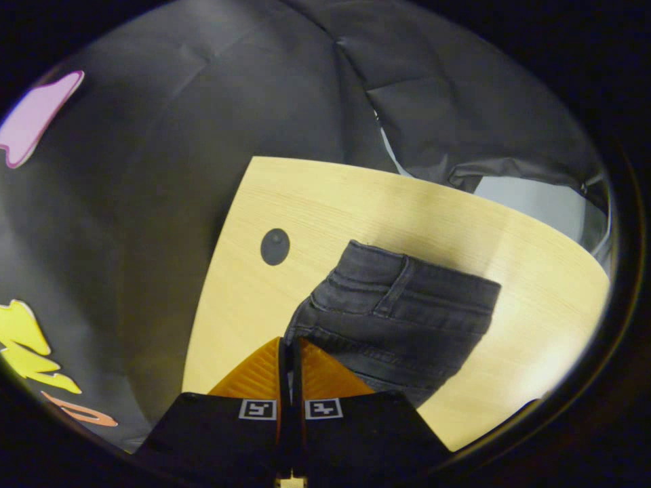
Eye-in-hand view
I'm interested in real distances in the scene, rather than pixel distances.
The distance of the spot at pixel (213, 265) from the spot at pixel (268, 352) is about 0.30 metres.
The camera is separated from the spot at pixel (218, 166) by 0.29 metres.
From the spot at pixel (312, 282) to the spot at pixel (172, 284) it is 0.24 metres.
The distance between the lens and the spot at pixel (172, 284) is 0.29 metres.
Seen from the camera, the spot at pixel (237, 212) lies at a depth of 0.34 metres.
The real-world distance between the spot at pixel (237, 212) and the spot at pixel (287, 83) is approximately 0.29 metres.
For the spot at pixel (213, 265) versus the spot at pixel (312, 282), the deeper object is the spot at pixel (213, 265).
From the lens, the spot at pixel (268, 352) is about 0.12 metres away.
